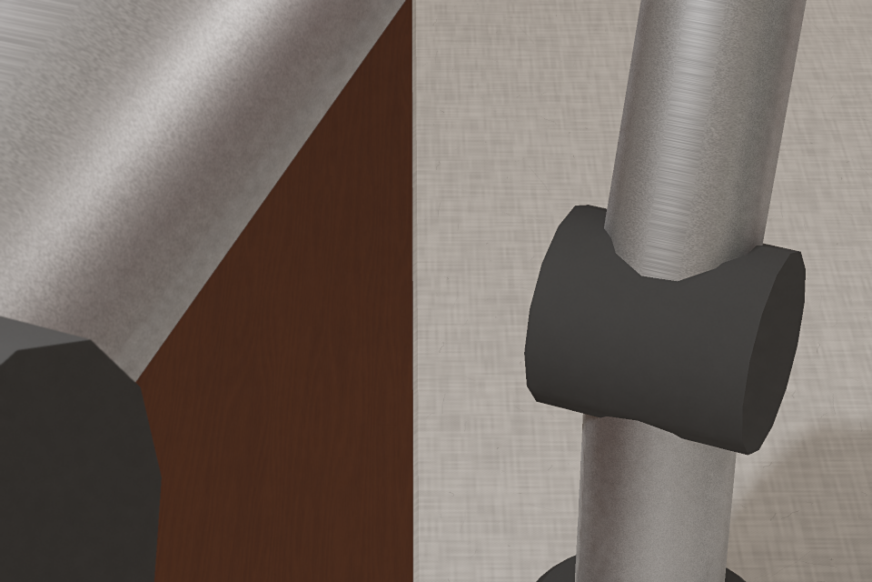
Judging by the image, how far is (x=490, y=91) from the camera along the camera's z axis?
1234 mm

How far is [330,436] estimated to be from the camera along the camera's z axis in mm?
2165

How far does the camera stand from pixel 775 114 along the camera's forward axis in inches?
28.58

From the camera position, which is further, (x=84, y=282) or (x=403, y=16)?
(x=403, y=16)

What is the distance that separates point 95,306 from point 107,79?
3.1cm

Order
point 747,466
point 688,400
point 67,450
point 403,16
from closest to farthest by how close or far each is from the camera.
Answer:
point 67,450 < point 688,400 < point 747,466 < point 403,16

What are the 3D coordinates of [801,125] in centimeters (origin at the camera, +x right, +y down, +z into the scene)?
(18.6, -8.4, 120.4)

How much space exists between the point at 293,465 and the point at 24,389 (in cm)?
189.6

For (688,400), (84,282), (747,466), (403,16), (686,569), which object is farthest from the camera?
(403,16)

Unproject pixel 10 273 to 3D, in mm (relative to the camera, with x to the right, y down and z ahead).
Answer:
(-48, -2, 270)

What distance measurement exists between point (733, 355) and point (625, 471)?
0.066 metres

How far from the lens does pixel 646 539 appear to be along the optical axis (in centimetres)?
77.3

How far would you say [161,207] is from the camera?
0.961 feet

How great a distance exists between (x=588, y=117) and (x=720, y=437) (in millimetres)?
492

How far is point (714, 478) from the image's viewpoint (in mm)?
767

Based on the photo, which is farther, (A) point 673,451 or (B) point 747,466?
(B) point 747,466

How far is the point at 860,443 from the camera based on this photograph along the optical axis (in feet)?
3.174

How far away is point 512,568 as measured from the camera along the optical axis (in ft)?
2.940

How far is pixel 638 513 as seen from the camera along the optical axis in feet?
2.519

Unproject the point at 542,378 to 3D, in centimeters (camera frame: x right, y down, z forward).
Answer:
(3.4, 2.8, 74.9)

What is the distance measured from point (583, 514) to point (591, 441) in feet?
0.103
